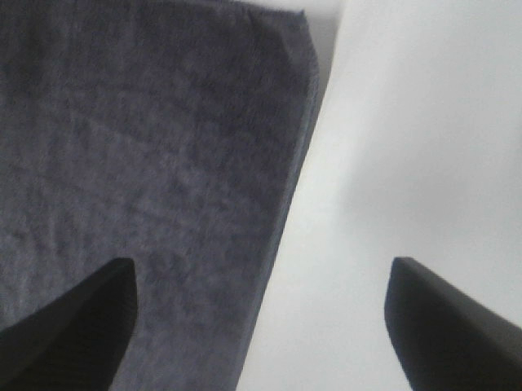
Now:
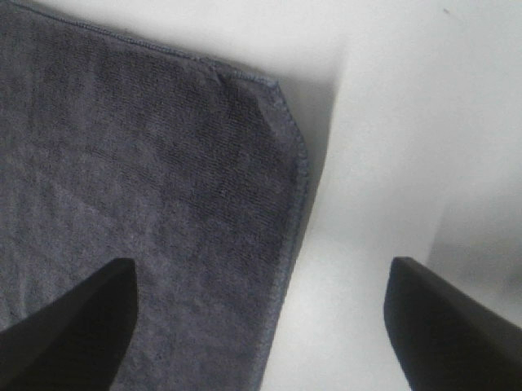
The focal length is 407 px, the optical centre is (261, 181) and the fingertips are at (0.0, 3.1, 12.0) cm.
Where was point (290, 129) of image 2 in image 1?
[307, 50]
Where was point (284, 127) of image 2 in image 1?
[302, 50]
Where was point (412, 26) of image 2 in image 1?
out of view
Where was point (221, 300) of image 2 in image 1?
[245, 196]
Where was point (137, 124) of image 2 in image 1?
[173, 62]
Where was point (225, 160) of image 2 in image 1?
[250, 85]
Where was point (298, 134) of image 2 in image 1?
[313, 54]
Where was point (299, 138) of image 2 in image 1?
[313, 57]
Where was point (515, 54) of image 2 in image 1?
out of view
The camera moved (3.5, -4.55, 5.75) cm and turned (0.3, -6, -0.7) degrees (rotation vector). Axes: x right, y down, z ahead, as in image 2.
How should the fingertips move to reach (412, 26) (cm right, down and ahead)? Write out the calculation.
In image 1: out of view, so can't triangulate
Estimated depth ≈ 13.7 cm
Right of the camera = (x − centre x) × depth ÷ focal length = (412 − 261) × 13.7 ÷ 407 = 5.1 cm
Down from the camera = (y − centre y) × depth ÷ focal length = (26 − 181) × 13.7 ÷ 407 = -5.2 cm
Offset = (right, down, depth) − fingertips = (5.1, -5.2, 13.7) − (0.0, 3.1, 12.0) = (5.1, -8.3, 1.7) cm
Between the fingers? no
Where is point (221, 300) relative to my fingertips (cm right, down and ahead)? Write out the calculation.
In image 1: (245, 196)
Lens distortion: small
Without the rotation = (245, 196) rotated by (-0.3, 6, 0.7) degrees = (287, 198)
Parallax in y = 198 − 300 = -102 px
Pixels from centre = 198 − 181 = 17 px
Depth = (focal length × move down − pixels from centre × move ahead) ÷ parallax = (407 × (-4.55) − 17 × 5.75) ÷ (-102) = (-1851.85 − 97.75) ÷ (-102) = -1949.6 ÷ (-102) = 19.1 cm
Right of the camera = (x − centre x) × depth ÷ focal length = (221 − 261) × 19.1 ÷ 407 = -1.9 cm
Down from the camera = (y − centre y) × depth ÷ focal length = (300 − 181) × 19.1 ÷ 407 = 5.6 cm
Offset = (right, down, depth) − fingertips = (-1.9, 5.6, 19.1) − (0.0, 3.1, 12.0) = (-1.9, 2.5, 7.1) cm
Between the fingers? no
